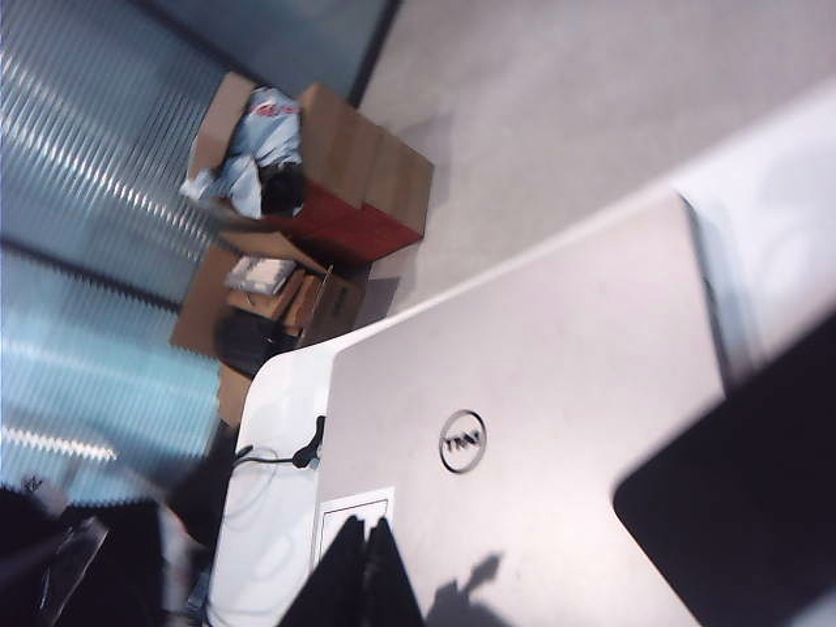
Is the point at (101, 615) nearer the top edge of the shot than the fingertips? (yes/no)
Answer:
No.
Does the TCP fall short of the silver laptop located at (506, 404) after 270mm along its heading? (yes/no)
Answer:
No
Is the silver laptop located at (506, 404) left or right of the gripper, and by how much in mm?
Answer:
Lining my fingers up with the silver laptop located at (506, 404) takes a sideways move of 53mm to the right.
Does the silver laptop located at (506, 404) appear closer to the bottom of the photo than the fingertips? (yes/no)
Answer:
No.
